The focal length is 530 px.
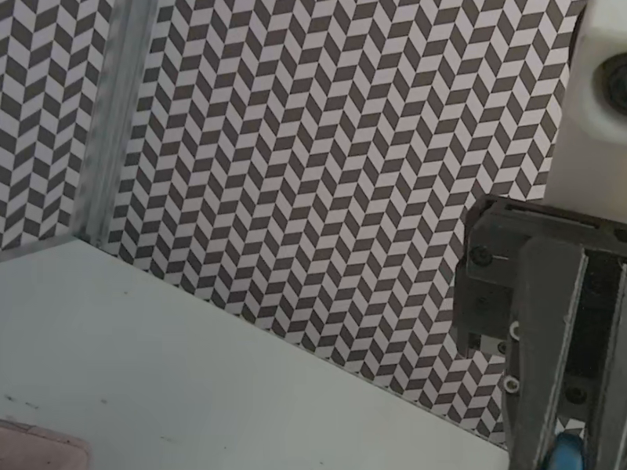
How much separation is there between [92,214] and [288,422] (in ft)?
1.414

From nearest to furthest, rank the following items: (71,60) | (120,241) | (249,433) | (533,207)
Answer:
(533,207) → (249,433) → (71,60) → (120,241)

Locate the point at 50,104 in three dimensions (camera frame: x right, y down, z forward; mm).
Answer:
(-288, -144, 810)

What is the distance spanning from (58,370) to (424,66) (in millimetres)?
509

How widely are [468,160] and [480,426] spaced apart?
0.388 metres

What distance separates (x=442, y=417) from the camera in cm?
72.4

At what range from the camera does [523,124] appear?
65.1 centimetres

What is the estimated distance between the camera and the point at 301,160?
31.50 inches

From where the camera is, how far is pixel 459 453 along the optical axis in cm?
67.2

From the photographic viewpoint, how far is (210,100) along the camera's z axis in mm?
832

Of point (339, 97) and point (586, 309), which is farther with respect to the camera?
point (339, 97)

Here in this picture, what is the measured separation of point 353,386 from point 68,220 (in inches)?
18.08

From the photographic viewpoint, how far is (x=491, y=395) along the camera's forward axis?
765 mm

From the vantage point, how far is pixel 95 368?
675 millimetres

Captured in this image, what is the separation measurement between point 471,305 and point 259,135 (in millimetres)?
669

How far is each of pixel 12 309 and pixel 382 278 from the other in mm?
404

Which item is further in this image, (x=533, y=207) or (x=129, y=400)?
(x=129, y=400)

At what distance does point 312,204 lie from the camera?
810 millimetres

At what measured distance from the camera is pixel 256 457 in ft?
2.000

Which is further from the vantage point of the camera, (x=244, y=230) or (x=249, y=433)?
(x=244, y=230)

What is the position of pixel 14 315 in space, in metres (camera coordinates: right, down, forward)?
(-0.291, 0.083, 0.724)

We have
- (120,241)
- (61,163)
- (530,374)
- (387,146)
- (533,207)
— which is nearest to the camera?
(530,374)

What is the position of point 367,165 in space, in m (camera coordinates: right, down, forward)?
(0.079, -0.087, 0.761)
